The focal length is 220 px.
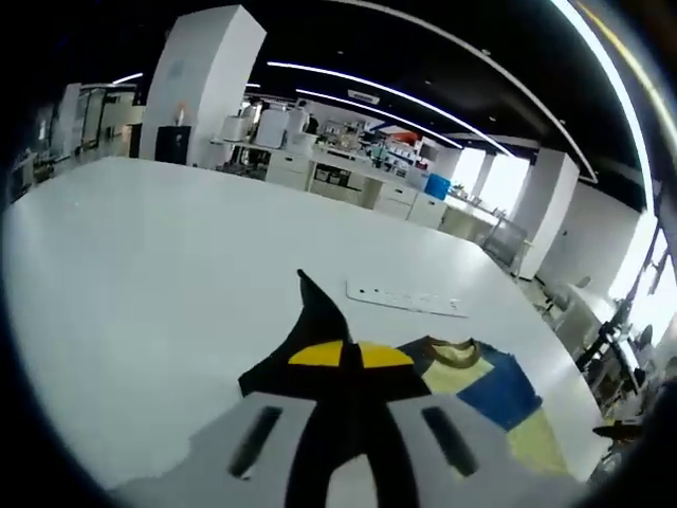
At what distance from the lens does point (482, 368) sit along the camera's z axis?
0.305m

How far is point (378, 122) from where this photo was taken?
5738 mm

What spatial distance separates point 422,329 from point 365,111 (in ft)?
21.923

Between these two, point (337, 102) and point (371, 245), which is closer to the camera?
point (371, 245)

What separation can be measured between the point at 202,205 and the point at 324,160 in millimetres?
1902

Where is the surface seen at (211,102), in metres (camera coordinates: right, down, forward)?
(-1.520, -1.651, 1.720)

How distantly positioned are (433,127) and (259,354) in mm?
7058

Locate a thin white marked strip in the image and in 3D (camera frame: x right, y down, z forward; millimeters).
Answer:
(407,300), at (125, 102, 448)

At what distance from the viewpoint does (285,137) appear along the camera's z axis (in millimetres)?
2009

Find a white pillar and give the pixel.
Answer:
[196,85]

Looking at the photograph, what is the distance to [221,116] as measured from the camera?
205.4cm

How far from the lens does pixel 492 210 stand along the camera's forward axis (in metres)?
4.445

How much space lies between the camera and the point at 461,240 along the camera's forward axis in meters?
1.017

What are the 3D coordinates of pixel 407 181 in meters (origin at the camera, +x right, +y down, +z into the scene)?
(0.776, -0.900, 2.737)

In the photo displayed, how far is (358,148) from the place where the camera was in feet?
17.369

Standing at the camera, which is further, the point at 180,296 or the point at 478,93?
the point at 478,93

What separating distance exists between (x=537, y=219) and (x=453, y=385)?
4.168 meters

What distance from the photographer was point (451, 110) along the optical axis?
394.3 cm

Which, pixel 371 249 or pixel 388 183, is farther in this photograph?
pixel 388 183
